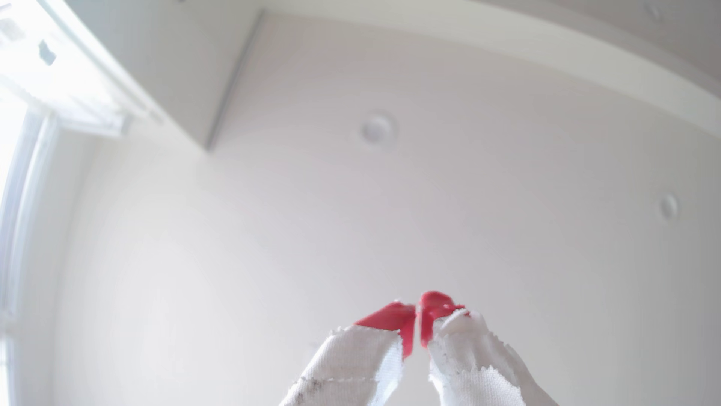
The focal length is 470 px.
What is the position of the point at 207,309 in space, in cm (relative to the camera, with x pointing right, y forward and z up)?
(-23.7, 59.1, -13.4)

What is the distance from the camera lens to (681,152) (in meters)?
0.608

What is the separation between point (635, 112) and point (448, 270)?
15.86 inches

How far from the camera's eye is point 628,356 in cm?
55.4

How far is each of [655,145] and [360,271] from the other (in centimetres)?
50.3

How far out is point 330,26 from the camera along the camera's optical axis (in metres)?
0.661

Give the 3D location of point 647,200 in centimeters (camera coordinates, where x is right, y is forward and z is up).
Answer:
(41.0, 59.6, 1.9)

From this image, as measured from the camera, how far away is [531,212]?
0.599 meters

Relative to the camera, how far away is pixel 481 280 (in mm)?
585

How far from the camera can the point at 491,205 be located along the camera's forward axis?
603 millimetres

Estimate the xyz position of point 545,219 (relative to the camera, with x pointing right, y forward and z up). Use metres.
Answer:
(0.226, 0.597, -0.009)

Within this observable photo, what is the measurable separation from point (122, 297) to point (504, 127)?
0.621 m

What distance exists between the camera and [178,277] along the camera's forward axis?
0.599 metres

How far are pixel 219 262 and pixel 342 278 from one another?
0.173 m

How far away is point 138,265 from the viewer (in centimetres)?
60.4

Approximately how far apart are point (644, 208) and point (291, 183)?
0.519 m

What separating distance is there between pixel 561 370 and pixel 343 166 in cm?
41.1

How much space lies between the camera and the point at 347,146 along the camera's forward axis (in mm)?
624
